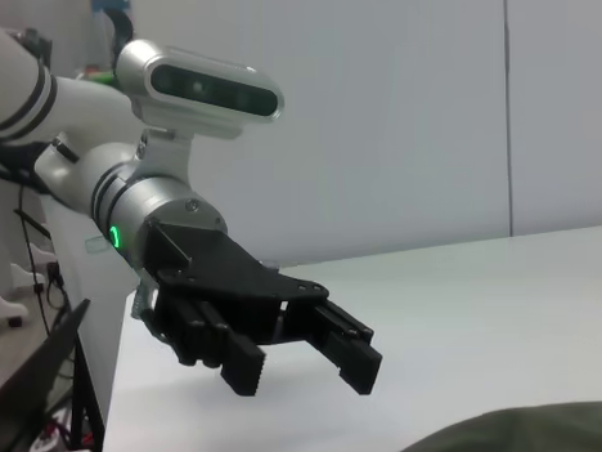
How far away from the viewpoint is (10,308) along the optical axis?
11.858ft

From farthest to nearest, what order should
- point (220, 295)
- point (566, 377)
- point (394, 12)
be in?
1. point (394, 12)
2. point (566, 377)
3. point (220, 295)

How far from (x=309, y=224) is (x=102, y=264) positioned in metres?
1.20

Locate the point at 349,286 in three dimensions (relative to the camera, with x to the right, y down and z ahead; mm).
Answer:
(50, 63, 813)

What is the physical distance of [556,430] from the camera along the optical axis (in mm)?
427

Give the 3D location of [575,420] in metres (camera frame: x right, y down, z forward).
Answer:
(0.155, 0.109, 0.441)

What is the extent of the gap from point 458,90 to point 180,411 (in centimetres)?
52.0

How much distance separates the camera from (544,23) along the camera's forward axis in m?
0.90

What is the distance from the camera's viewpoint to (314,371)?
0.61 m

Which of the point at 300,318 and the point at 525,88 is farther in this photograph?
the point at 525,88

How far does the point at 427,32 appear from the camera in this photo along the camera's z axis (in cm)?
88.3

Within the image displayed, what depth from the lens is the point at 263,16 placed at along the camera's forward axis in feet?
2.82

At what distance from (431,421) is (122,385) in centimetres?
25.1

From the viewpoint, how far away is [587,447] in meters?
0.42

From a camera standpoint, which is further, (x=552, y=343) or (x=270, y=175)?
(x=270, y=175)

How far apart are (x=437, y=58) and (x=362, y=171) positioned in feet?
0.52

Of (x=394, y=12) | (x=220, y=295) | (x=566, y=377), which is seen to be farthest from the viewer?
(x=394, y=12)

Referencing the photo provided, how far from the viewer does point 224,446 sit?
510 mm

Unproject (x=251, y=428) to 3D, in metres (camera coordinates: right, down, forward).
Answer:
(-0.033, 0.135, 0.530)

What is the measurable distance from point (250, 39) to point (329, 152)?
15.7 cm

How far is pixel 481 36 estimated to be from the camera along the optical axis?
0.89 meters

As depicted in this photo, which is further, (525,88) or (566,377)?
(525,88)

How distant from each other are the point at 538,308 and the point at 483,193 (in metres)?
0.27
